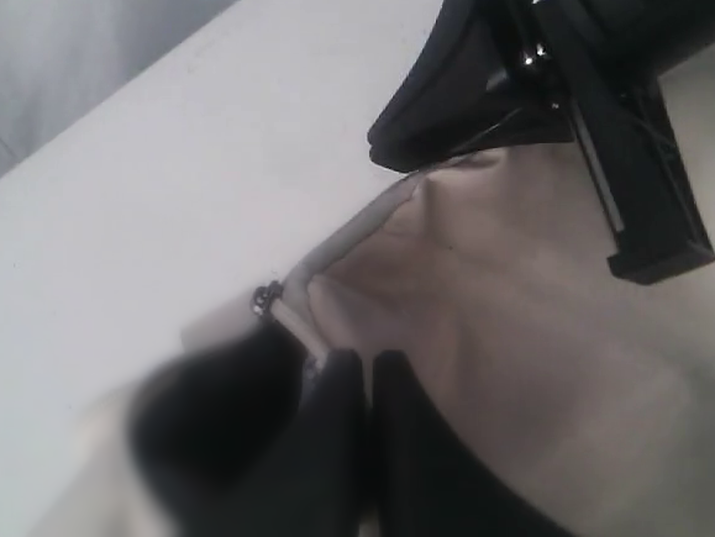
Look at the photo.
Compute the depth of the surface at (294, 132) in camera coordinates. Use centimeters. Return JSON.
{"result_cm": 49.2}
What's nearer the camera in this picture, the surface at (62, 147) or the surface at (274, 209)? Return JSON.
{"result": "surface at (274, 209)"}
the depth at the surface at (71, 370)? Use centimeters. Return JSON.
{"result_cm": 40.5}
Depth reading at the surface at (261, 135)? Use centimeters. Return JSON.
{"result_cm": 50.0}
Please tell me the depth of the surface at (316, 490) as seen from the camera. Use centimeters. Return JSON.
{"result_cm": 7.3}
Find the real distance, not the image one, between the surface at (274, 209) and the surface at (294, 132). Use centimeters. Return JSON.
{"result_cm": 8.0}
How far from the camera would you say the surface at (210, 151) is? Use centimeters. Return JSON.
{"result_cm": 50.0}
